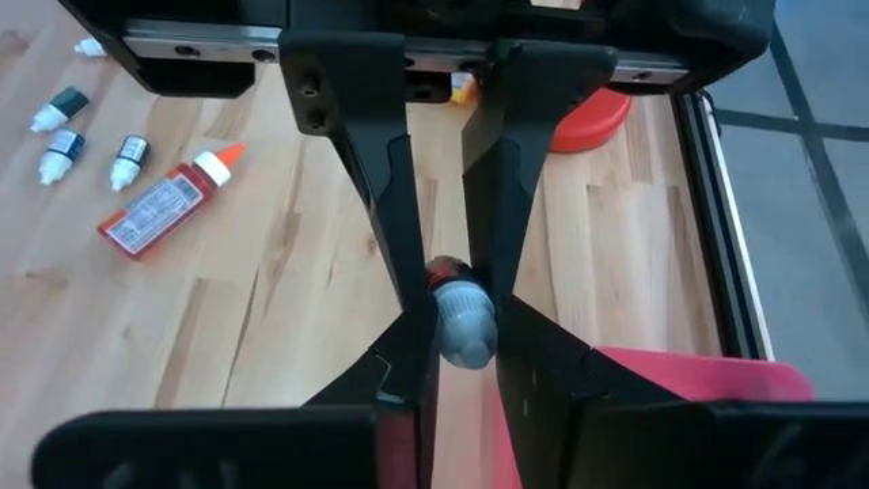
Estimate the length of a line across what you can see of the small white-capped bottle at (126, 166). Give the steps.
Physical size ≈ 4.8 cm
Endpoints: (115, 190), (141, 137)
Size in the image = √((141 − 115)² + (190 − 137)²) = 59 px
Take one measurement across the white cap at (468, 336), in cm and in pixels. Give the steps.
Physical size ≈ 2.1 cm
Endpoints: (462, 282), (472, 368)
Size in the image = √((472 − 462)² + (368 − 282)²) = 87 px
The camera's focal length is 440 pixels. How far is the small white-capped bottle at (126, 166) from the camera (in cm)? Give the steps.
Depth = focal length × physical size / size in the image = 440 × 4.8 / 59 = 35.8 cm
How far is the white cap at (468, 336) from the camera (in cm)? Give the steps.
Depth = focal length × physical size / size in the image = 440 × 2.1 / 87 = 10.6 cm
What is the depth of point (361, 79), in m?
0.108
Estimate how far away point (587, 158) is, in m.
0.407
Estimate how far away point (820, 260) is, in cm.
137.4
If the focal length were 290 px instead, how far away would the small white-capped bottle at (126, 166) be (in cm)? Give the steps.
Depth = focal length × physical size / size in the image = 290 × 4.8 / 59 = 23.6 cm
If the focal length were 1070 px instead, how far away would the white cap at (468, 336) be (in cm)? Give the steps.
Depth = focal length × physical size / size in the image = 1070 × 2.1 / 87 = 25.8 cm
